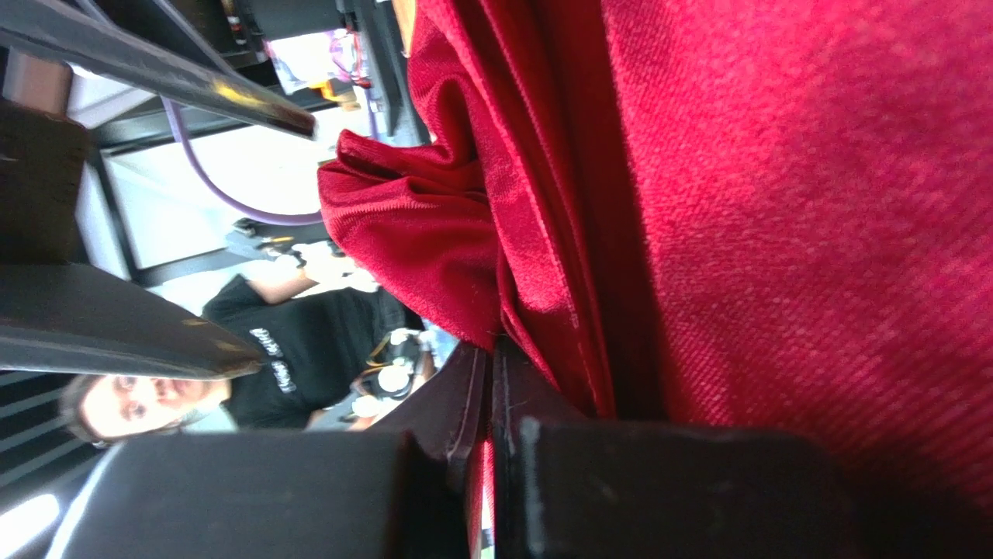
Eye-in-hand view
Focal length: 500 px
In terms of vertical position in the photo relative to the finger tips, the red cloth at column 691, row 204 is further up.
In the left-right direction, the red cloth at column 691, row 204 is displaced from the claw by 3.1 cm right.
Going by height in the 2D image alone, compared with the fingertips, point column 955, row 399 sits lower.
